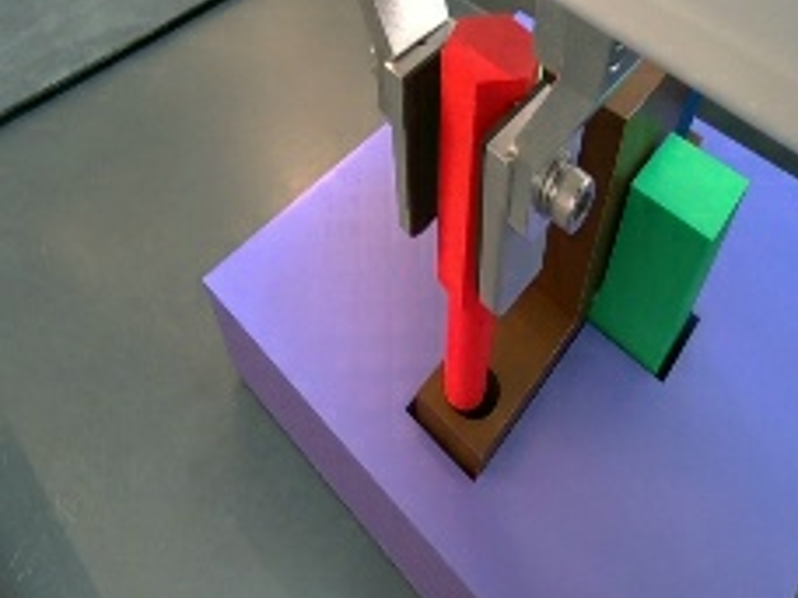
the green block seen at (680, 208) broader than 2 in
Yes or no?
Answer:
no
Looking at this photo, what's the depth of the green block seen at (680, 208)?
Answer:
180 mm
